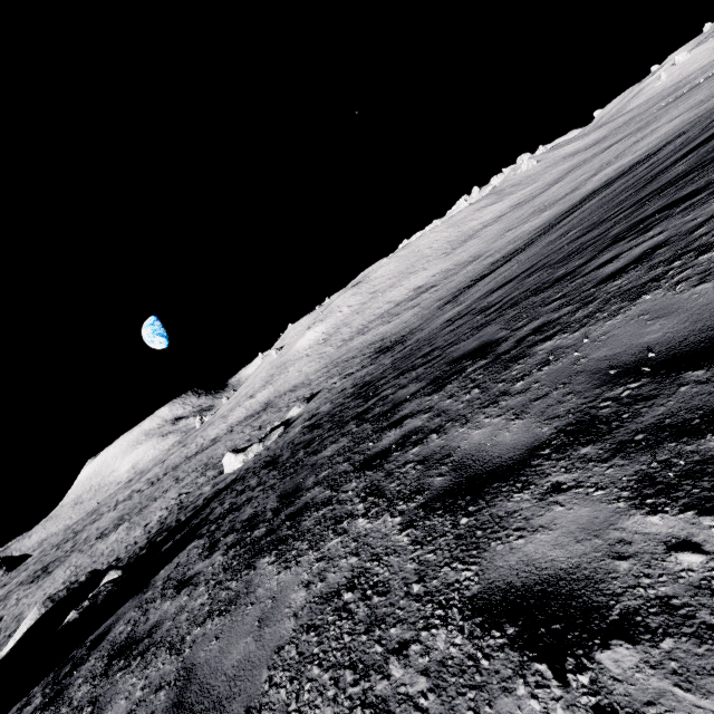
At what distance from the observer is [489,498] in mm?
2369

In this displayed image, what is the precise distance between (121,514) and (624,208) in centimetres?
5927

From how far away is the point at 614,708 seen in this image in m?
1.08

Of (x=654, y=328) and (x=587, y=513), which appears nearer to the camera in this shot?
(x=587, y=513)

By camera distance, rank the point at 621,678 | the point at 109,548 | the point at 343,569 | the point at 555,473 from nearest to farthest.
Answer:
the point at 621,678
the point at 555,473
the point at 343,569
the point at 109,548

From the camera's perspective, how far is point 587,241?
8695 millimetres

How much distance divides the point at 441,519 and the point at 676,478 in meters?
1.38

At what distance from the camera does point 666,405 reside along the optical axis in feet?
6.66

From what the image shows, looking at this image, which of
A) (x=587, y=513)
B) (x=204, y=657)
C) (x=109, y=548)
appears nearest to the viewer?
(x=587, y=513)

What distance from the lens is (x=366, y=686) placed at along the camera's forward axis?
1.72 m

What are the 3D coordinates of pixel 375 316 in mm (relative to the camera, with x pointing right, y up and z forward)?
(2857, 6320, 55406)

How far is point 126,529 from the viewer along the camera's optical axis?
109 ft

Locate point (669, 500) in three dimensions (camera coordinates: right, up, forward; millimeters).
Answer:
(1343, -615, 1532)

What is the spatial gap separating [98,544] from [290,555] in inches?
1744

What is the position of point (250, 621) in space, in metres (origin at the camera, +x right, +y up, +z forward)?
(-0.90, -2.25, 3.03)

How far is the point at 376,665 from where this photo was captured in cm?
179

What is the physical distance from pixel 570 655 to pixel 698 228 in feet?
16.6

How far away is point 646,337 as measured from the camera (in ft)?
9.24

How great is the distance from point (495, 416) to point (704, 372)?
1560mm

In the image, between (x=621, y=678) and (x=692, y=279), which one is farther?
(x=692, y=279)

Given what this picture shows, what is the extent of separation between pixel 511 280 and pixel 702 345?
10.8 m

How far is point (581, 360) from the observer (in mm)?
3201

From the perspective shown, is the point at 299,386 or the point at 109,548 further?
the point at 299,386
